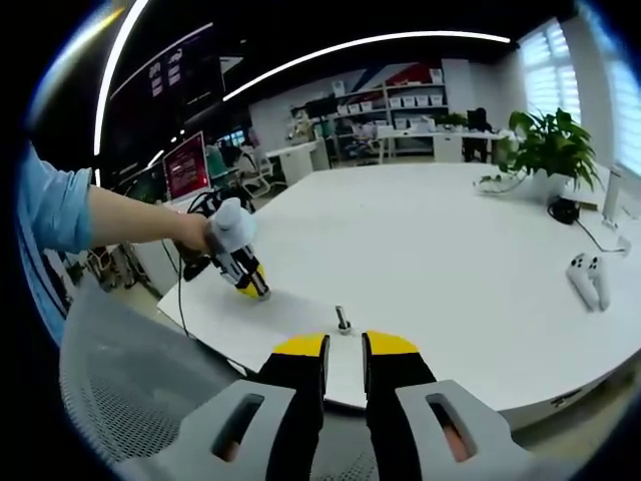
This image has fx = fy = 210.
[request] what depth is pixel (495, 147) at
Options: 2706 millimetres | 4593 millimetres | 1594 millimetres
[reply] 2706 millimetres
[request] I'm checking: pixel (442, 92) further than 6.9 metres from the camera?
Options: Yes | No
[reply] No
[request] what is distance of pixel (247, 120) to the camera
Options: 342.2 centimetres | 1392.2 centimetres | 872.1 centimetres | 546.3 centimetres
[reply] 546.3 centimetres
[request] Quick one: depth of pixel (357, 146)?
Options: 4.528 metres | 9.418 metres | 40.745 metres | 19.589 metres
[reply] 4.528 metres
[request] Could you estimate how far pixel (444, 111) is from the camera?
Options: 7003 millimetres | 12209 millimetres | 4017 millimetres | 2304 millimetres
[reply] 4017 millimetres
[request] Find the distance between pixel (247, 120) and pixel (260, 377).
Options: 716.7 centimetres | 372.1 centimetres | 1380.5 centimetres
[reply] 716.7 centimetres
